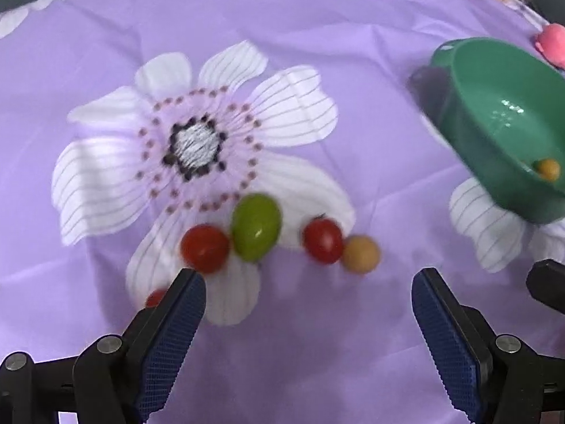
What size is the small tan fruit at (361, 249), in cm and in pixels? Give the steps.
Physical size ~ 2.6 cm
Edge pixels: (358, 274), (364, 235)
Size in pixels = sqrt((364 - 358)**2 + (274 - 235)**2) = 39 px
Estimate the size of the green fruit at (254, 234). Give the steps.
Physical size ~ 4.3 cm
Edge pixels: (250, 262), (261, 194)
Size in pixels = sqrt((261 - 250)**2 + (262 - 194)**2) = 69 px
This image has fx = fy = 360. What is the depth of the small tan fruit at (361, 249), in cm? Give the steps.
Distance from the camera = focal length * physical size / size in pixels = 360 * 2.6 / 39 = 24.0 cm
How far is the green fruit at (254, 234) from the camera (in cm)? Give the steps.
Distance from the camera = focal length * physical size / size in pixels = 360 * 4.3 / 69 = 22.4 cm
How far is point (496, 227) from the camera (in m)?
0.24
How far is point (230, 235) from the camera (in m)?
0.22
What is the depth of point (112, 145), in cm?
22.9
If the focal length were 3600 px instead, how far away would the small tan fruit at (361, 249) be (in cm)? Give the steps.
Distance from the camera = focal length * physical size / size in pixels = 3600 * 2.6 / 39 = 240.0 cm
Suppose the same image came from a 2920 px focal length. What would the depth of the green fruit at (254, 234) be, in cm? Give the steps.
Distance from the camera = focal length * physical size / size in pixels = 2920 * 4.3 / 69 = 182.0 cm
